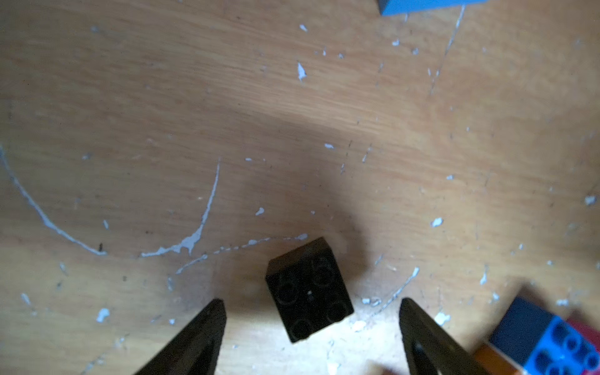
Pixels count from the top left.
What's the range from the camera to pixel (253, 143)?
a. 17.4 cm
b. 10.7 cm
b
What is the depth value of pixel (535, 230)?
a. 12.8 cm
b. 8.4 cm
a
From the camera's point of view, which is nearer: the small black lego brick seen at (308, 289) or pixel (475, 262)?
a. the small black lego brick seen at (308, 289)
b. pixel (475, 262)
a
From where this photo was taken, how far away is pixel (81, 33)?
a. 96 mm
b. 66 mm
a
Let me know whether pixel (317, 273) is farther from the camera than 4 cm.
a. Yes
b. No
a
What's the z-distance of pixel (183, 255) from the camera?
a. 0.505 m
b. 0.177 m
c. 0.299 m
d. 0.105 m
d
